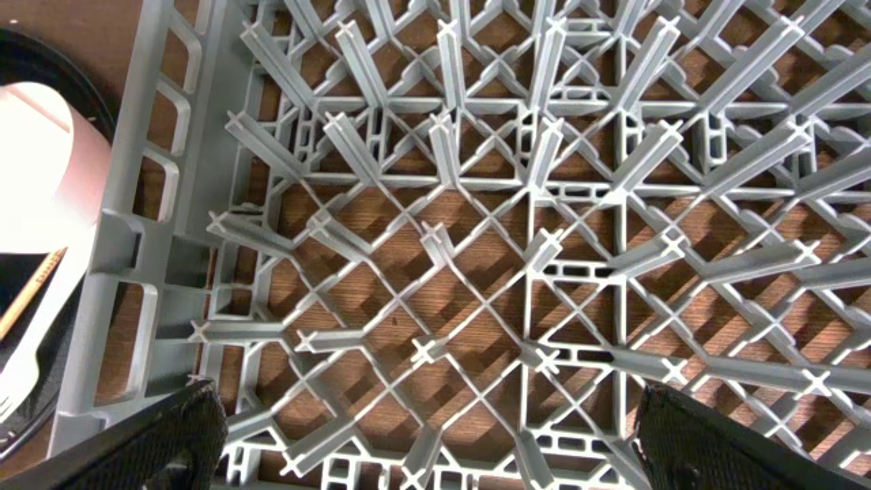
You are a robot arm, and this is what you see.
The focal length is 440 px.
To line up sideways with the white fork seen at (x=19, y=376), should the gripper move to the left or to the right? Format: JSON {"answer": "left"}
With the chopstick seen at (x=29, y=291) as the fixed target, is the white fork seen at (x=19, y=376) moved down or up in the image? Format: JSON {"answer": "up"}
Moving right, would the gripper be retreating from the chopstick seen at (x=29, y=291)? Format: JSON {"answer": true}
